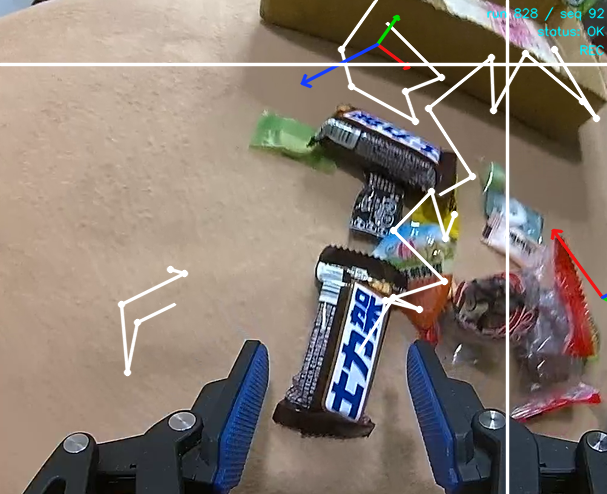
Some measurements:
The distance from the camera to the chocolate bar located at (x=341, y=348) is fourteen centimetres.
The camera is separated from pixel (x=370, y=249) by eighteen centimetres.
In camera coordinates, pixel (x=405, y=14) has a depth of eighteen centimetres.
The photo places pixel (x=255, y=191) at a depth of eighteen centimetres.
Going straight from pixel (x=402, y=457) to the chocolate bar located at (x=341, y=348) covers six centimetres.
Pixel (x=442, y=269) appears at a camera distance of fifteen centimetres.
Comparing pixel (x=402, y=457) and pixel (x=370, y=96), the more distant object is pixel (x=370, y=96).
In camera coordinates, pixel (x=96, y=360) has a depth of fourteen centimetres.
